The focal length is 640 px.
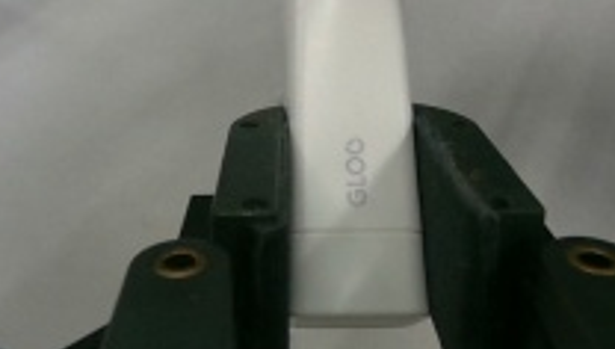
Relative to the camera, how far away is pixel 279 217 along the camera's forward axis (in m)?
0.070

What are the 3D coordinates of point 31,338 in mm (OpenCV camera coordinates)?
(-67, 39, 157)

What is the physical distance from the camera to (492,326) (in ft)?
0.235

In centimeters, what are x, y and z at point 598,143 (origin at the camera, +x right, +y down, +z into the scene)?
(10.5, -1.2, 23.4)

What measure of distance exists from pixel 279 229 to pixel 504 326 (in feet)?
0.088

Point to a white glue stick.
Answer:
(347, 81)

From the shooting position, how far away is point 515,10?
10.87 inches

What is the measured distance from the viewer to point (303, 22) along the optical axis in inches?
3.61

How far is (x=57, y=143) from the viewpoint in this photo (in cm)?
19.2

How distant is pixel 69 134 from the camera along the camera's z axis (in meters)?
0.195

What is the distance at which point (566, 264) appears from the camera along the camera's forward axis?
6.6 centimetres

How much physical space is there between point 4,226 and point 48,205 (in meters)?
0.013

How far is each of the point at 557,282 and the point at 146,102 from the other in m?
0.168

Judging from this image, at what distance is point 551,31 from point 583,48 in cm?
1.5

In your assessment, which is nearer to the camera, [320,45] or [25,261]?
[320,45]

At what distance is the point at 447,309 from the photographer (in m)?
0.077

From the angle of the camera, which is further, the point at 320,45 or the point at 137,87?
the point at 137,87

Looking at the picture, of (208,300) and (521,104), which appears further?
(521,104)
